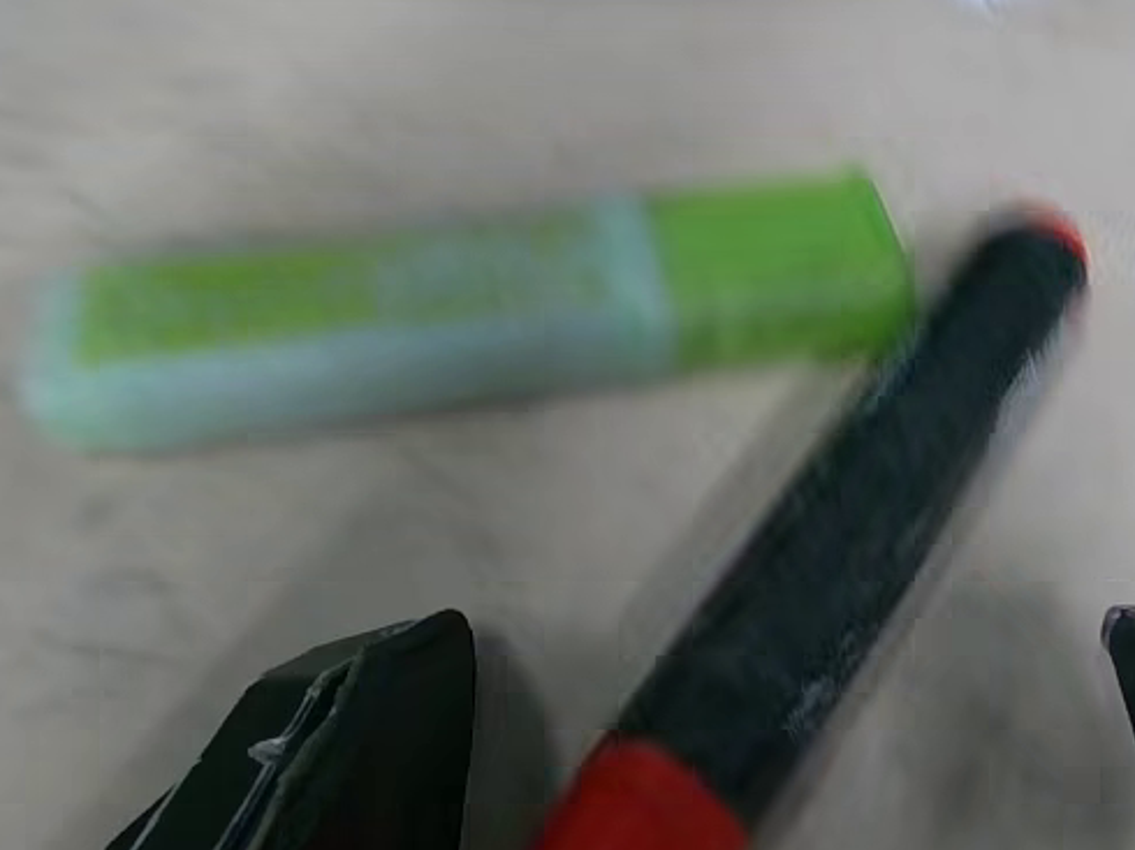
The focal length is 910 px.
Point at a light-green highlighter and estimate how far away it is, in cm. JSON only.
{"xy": [160, 353], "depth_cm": 10.0}
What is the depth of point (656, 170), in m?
0.14
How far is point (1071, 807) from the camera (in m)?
0.10
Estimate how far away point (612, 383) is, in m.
0.12
